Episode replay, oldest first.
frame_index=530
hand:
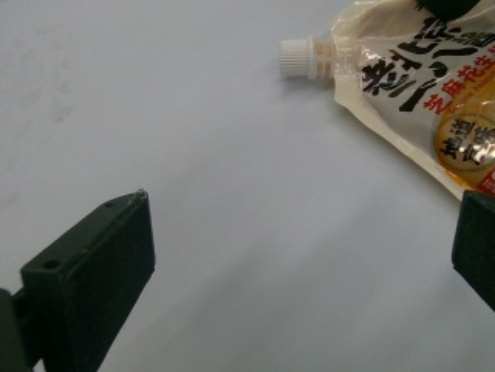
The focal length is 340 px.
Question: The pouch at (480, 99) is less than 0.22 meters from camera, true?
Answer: Yes.

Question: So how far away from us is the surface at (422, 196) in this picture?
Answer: About 0.133 meters.

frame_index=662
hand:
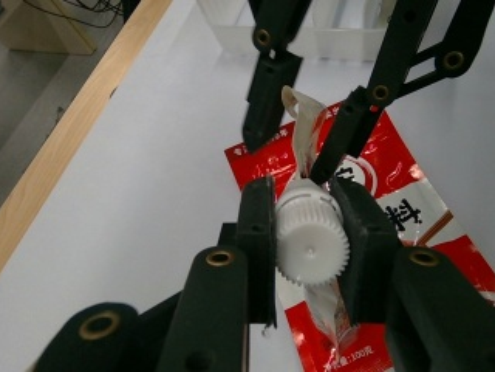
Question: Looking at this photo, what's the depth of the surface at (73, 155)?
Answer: About 0.422 meters.

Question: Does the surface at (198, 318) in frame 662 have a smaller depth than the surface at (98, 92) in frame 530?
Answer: Yes.

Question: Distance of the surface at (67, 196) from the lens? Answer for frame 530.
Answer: About 0.166 meters.

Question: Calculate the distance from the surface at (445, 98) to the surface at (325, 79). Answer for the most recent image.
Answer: About 0.123 meters.

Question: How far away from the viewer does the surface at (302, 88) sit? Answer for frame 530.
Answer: About 0.173 meters.

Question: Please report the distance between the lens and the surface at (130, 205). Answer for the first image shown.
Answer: About 0.086 meters.

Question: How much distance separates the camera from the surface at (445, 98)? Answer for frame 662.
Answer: About 0.318 meters.

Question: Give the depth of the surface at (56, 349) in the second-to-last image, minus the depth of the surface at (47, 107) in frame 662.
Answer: -1.418 meters.

